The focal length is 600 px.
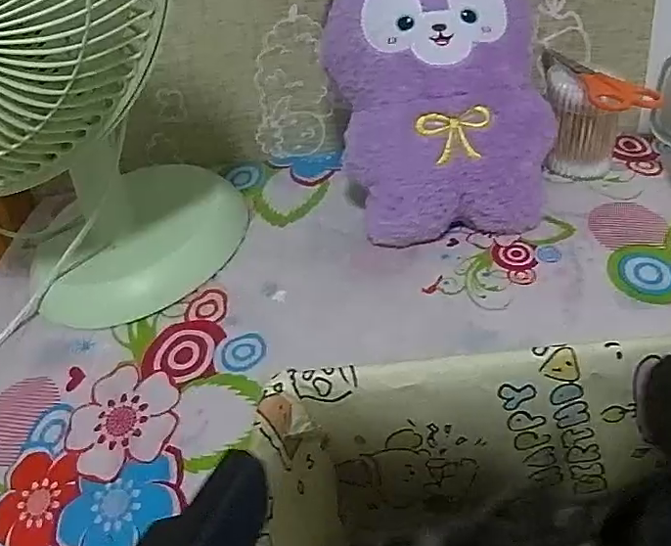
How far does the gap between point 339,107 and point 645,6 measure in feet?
0.86

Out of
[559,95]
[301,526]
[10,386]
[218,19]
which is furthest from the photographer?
[218,19]

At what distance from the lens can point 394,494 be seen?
20.5 centimetres

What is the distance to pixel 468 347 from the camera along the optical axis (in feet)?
1.01

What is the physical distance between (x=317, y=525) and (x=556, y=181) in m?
0.33

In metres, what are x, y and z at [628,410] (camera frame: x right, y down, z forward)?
(0.094, 0.045, 0.176)

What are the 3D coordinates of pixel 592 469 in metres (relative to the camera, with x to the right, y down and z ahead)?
(0.089, 0.071, 0.192)

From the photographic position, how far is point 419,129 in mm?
348

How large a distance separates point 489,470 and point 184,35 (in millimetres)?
394

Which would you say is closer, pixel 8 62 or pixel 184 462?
pixel 8 62

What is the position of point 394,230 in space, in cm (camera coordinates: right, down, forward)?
(3.7, -2.7, 37.5)

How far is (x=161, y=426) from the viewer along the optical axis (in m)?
0.30

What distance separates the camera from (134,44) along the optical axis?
0.26 m

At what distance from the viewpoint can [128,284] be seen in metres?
0.37

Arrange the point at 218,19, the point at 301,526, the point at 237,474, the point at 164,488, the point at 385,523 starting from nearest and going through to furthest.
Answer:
the point at 237,474 → the point at 301,526 → the point at 385,523 → the point at 164,488 → the point at 218,19

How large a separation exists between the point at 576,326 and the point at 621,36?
0.27 m

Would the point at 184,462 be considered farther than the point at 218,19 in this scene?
No

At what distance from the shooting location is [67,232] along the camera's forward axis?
41.8 centimetres

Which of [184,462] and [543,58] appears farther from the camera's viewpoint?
[543,58]

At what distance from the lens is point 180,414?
30.4cm

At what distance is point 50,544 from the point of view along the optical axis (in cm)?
25.0

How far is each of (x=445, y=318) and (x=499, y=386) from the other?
0.16 metres

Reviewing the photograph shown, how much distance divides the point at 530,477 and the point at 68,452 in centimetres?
23.7
